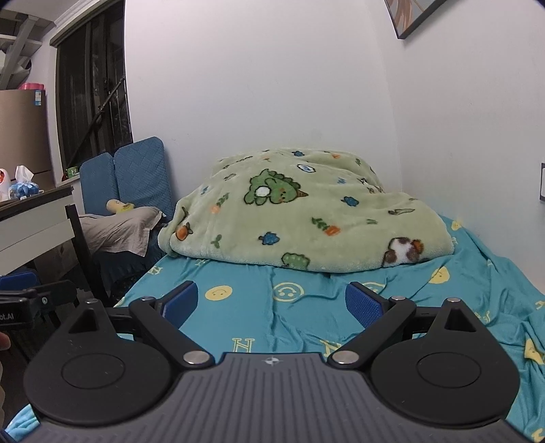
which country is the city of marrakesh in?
morocco

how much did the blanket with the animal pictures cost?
i can't tell its price from a photo.

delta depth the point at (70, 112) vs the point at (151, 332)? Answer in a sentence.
The depth of the point at (70, 112) exceeds that of the point at (151, 332) by 51.2 in.

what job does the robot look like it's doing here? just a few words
probably making the bed

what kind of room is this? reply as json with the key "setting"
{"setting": "bedroom"}

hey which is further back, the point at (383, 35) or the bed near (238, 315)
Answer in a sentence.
Between the point at (383, 35) and the bed near (238, 315), the object deeper in the scene is the point at (383, 35).

